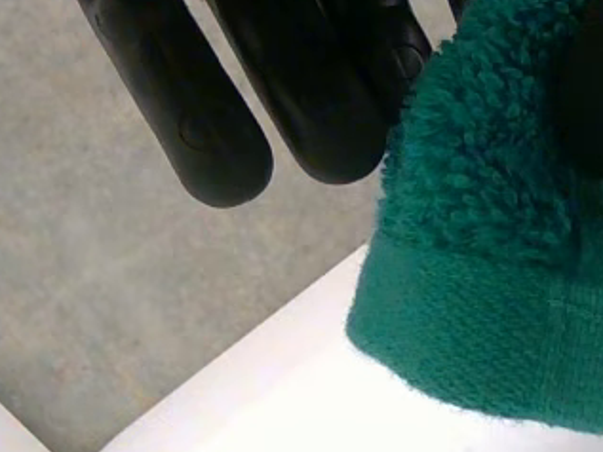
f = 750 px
[INFO] camera range to the point at 16,137: 66.8 cm.
[INFO] the point at 177,443 distance from lens: 59.8 cm.
[INFO] viewer distance to the point at 233,337: 71.8 cm.
[INFO] deeper of the point at 347,394 and the point at 309,302: The point at 309,302.
[INFO] the point at 257,285 range from camera: 70.9 cm.
[INFO] lens-to-point at 23,373 distance: 71.3 cm.
